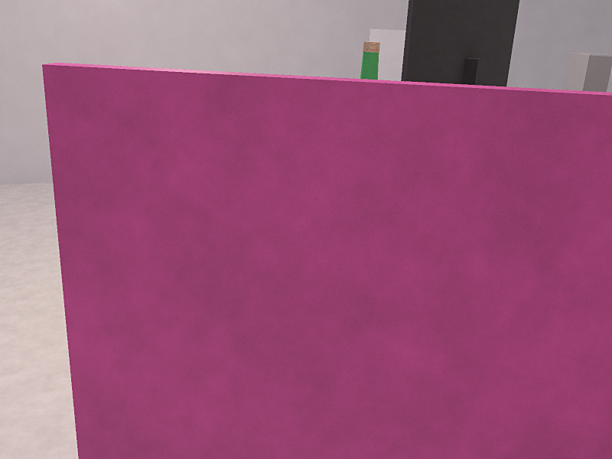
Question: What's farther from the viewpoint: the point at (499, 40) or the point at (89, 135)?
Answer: point at (499, 40)

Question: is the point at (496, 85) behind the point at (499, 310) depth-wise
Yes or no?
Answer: yes

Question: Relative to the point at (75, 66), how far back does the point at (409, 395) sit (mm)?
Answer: 59

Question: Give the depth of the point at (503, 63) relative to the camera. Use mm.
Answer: 1300

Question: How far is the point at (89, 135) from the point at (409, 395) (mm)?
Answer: 275

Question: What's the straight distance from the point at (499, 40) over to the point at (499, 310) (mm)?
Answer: 993

